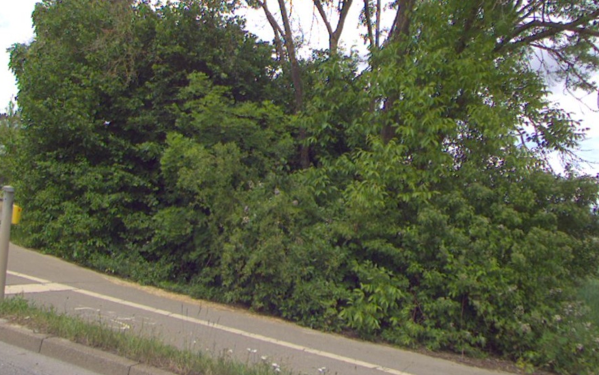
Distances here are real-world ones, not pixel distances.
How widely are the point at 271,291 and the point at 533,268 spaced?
4.04 metres

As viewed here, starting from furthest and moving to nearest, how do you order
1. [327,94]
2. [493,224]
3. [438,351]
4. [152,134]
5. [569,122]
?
[152,134]
[569,122]
[327,94]
[493,224]
[438,351]

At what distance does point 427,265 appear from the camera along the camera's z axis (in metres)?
10.5

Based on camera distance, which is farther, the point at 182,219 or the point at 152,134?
the point at 152,134

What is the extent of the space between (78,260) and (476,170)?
7.67m

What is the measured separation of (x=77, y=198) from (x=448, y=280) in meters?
7.38

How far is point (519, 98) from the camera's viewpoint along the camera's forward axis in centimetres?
1318

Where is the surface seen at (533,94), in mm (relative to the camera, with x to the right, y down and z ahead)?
(4147, -1594, 12535)

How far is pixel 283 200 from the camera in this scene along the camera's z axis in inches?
423

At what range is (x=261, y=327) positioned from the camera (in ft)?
31.2

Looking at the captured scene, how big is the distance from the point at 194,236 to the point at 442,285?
4.53 meters

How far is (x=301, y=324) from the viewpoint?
33.8 ft

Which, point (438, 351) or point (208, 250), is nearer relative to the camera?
point (438, 351)

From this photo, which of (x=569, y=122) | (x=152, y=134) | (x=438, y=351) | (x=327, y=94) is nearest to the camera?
(x=438, y=351)

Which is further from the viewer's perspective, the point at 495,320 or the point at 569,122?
the point at 569,122

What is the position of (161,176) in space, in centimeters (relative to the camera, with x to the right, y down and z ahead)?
(-270, -20, 1295)

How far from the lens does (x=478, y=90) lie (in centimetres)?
1120

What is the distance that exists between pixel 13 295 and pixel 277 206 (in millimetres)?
4008

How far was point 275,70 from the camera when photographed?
1496 cm

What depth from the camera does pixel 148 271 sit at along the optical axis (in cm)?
1194

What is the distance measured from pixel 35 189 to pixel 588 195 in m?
10.7

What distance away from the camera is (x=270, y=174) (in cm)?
1105

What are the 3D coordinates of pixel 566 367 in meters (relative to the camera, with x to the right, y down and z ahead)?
(3.85, 2.51, 10.10)
